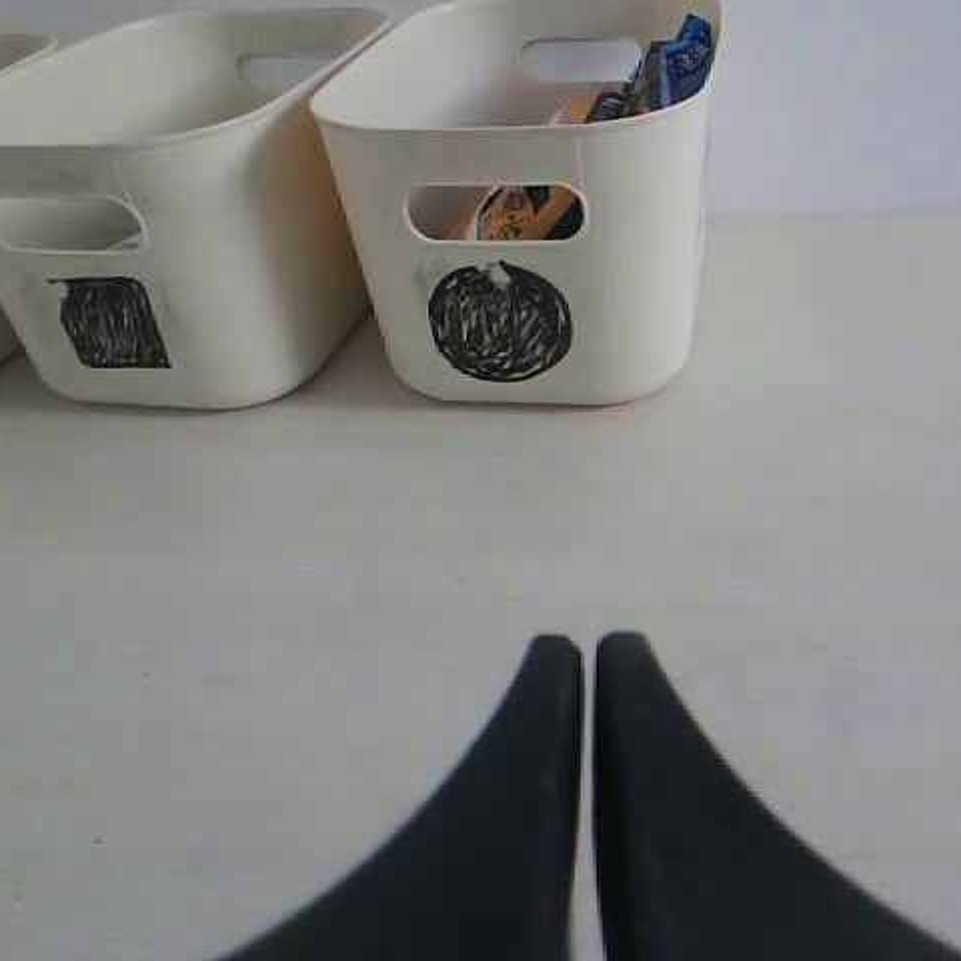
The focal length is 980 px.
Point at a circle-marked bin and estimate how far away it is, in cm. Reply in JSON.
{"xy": [439, 109], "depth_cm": 59.4}
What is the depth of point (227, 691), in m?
0.35
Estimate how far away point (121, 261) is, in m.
0.46
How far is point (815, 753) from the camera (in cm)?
31.5
